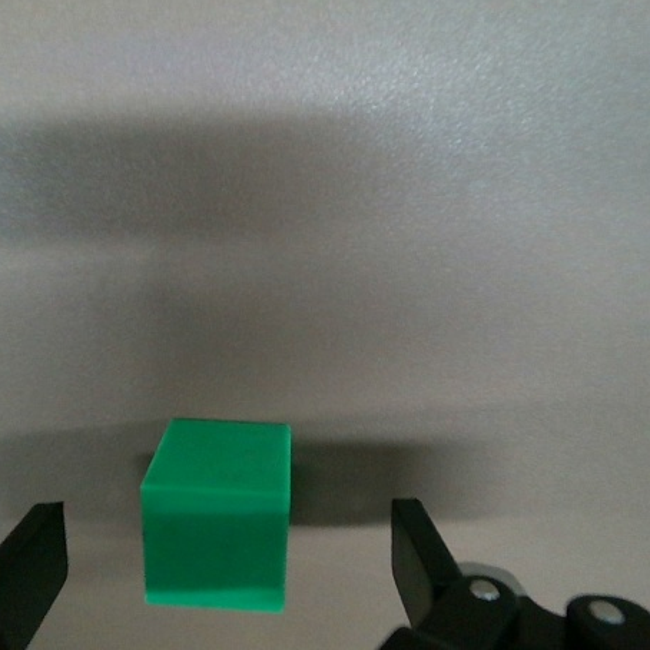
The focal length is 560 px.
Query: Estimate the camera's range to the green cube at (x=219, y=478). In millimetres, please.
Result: 134 millimetres
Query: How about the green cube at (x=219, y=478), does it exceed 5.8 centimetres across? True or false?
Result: False
